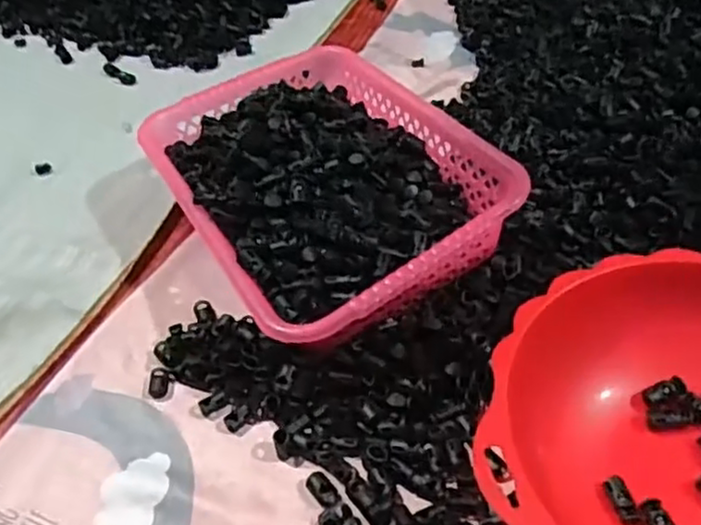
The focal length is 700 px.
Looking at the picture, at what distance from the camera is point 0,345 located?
0.53m

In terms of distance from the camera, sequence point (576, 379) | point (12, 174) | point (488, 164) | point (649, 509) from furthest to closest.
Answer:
1. point (12, 174)
2. point (488, 164)
3. point (576, 379)
4. point (649, 509)

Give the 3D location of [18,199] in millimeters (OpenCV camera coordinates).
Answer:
(-319, -61, 671)

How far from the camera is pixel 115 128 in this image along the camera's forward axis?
76.1cm

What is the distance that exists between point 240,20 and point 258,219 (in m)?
0.45

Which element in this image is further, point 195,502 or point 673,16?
point 673,16

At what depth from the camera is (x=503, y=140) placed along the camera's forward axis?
62.3cm

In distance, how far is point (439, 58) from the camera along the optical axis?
792 mm

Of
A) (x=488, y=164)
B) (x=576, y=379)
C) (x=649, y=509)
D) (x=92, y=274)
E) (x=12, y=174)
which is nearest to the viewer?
(x=649, y=509)

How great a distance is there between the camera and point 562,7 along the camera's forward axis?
78.7cm

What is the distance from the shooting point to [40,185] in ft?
2.24

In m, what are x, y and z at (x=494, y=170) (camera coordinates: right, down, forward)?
(0.106, -0.068, 0.516)

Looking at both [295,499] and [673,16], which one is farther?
[673,16]

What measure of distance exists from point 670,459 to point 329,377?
8.62 inches

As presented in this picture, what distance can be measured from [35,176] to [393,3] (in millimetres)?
494

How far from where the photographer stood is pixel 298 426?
46.2 cm

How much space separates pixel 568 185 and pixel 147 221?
1.185 ft

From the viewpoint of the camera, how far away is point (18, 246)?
611 millimetres

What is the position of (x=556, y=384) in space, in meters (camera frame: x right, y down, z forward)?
(0.130, 0.077, 0.444)

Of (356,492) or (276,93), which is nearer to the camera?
(356,492)

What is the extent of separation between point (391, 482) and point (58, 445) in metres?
0.22

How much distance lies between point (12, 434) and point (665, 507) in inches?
16.46

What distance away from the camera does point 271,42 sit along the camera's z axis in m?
0.87
